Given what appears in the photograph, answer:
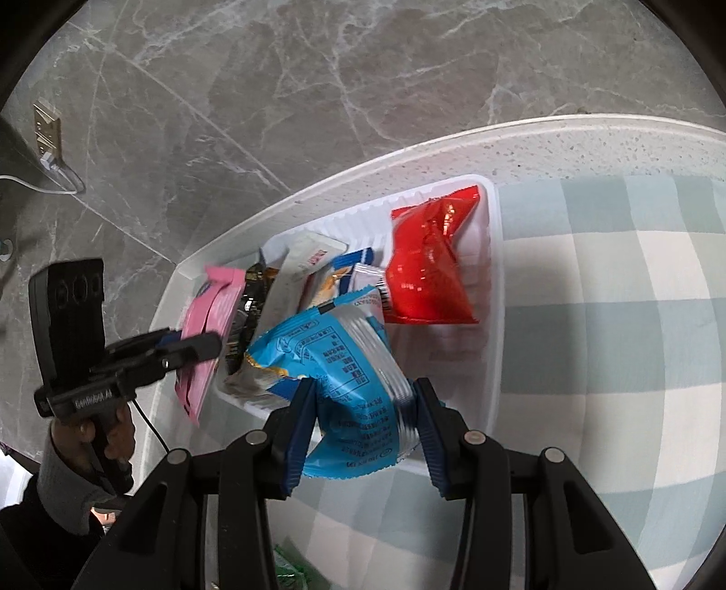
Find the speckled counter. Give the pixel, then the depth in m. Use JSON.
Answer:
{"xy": [567, 145], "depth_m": 0.123}

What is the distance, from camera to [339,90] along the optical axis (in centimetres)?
15.1

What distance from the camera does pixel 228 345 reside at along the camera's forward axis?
240mm

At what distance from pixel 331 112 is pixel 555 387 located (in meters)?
0.24

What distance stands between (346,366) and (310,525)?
149 millimetres

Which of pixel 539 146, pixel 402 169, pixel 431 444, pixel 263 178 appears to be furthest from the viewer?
pixel 263 178

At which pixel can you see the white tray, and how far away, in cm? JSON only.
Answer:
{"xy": [497, 290], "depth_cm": 13.2}

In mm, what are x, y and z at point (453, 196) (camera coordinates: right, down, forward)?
(61, -81, 173)

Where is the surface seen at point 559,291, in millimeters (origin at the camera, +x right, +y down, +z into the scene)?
(116, -14, 136)

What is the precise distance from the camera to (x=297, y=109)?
0.562ft

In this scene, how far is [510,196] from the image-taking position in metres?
0.17

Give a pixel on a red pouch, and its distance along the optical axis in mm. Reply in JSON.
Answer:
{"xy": [427, 263], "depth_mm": 143}

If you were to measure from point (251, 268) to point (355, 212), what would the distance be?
4.77 inches

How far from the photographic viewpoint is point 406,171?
0.20 metres

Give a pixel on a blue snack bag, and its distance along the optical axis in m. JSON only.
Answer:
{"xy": [345, 377], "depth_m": 0.108}

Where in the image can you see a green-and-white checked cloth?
(613, 281)

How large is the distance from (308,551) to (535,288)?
0.24 metres

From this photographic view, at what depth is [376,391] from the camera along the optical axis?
0.11 meters

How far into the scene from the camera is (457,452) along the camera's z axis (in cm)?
7.1

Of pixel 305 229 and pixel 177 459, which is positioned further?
pixel 305 229

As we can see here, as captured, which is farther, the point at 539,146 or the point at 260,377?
the point at 260,377

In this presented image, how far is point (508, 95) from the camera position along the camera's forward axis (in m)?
0.12
